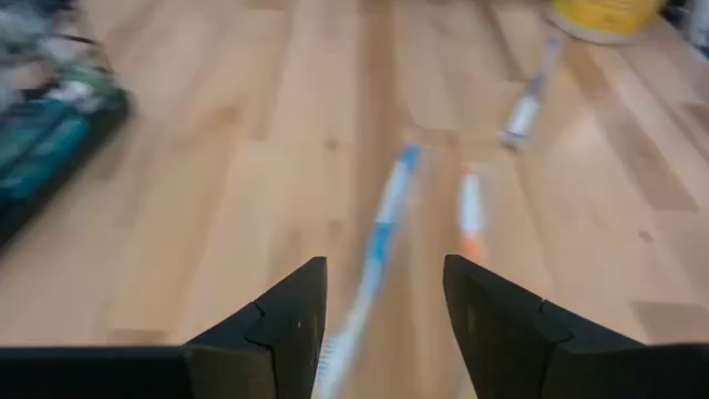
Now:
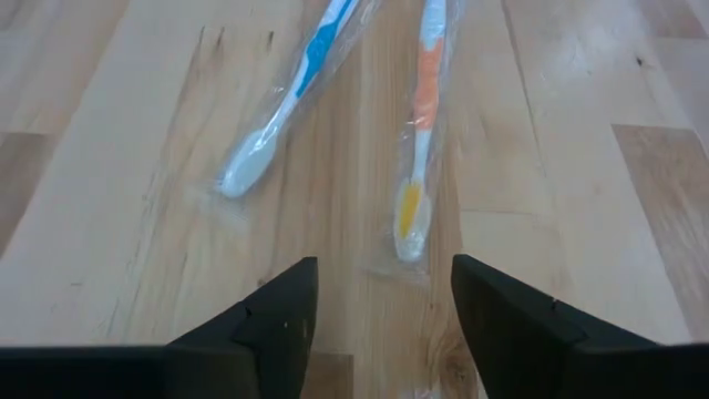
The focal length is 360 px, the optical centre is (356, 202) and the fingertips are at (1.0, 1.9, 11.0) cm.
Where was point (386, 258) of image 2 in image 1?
out of view
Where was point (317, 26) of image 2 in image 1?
[373, 222]
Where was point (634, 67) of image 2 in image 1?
[641, 241]
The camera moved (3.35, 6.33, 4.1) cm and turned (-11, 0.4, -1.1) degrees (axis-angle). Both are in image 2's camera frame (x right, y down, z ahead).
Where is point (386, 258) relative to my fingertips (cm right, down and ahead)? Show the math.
Match in image 1: out of view, so can't triangulate
Estimated depth ≈ 14.4 cm
Right of the camera = (x - centre x) · depth / focal length = (386 - 356) · 14.4 / 360 = 1.2 cm
Down from the camera = (y - centre y) · depth / focal length = (258 - 202) · 14.4 / 360 = 2.2 cm
From the fingertips = (right, down, depth) - fingertips = (1.2, 2.2, 14.4) - (1.0, 1.9, 11.0) = (0.2, 0.3, 3.4) cm
Between the fingers? no
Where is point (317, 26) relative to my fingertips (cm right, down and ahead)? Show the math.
Match in image 1: (373, 222)
Lens distortion: small
Without the rotation = (373, 222) rotated by (11, -0.4, 1.1) degrees = (371, 153)
Shift in y = 153 - 26 = 127 px
Pixels from centre = 153 - 202 = -49 px
Depth = (focal length · move down - pixels from centre · move ahead) / shift = (360 · 6.33 - (-49) · 4.1) / 127 = (2278.8 - (-200.9)) / 127 = 2479.7 / 127 = 19.5 cm
Right of the camera ≈ -2.1 cm
Down from the camera ≈ -9.7 cm
From the fingertips = (right, down, depth) - fingertips = (-2.1, -9.7, 19.5) - (1.0, 1.9, 11.0) = (-3.1, -11.6, 8.5) cm
Between the fingers? no
